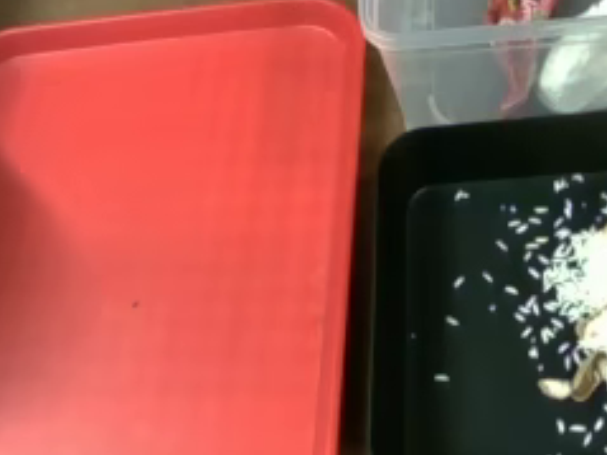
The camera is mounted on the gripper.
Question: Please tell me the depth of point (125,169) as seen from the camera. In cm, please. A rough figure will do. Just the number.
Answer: 51

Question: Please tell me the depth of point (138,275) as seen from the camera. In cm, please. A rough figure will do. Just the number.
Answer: 47

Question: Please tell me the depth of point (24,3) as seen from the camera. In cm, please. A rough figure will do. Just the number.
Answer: 62

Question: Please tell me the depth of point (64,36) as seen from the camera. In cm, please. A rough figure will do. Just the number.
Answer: 57

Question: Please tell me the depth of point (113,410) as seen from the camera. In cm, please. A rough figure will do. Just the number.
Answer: 43

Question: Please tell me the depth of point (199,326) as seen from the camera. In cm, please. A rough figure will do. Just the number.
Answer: 44

